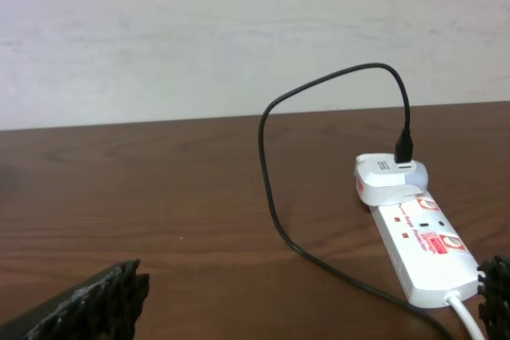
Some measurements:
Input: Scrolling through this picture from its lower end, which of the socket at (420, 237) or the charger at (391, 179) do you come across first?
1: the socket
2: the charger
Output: 1
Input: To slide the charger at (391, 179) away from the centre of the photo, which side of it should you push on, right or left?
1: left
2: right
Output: 1
